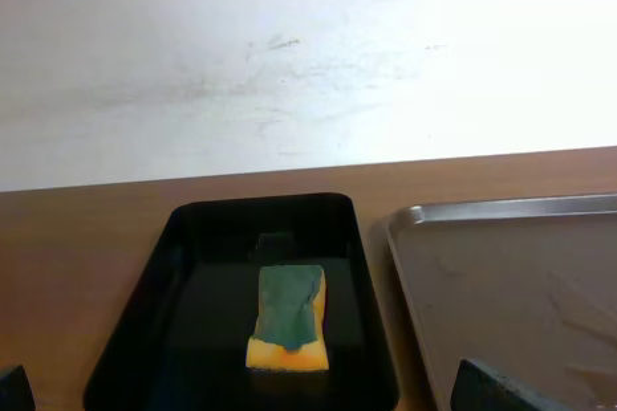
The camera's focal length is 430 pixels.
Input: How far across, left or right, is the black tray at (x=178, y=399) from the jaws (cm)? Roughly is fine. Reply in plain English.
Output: The off-center distance of the black tray at (x=178, y=399) from the gripper centerline is 5 cm left.
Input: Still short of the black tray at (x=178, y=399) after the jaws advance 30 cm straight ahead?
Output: no
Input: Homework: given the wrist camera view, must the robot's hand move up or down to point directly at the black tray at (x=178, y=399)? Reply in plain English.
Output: Per the wrist feed, pointing the jaws at the black tray at (x=178, y=399) needs a move down.
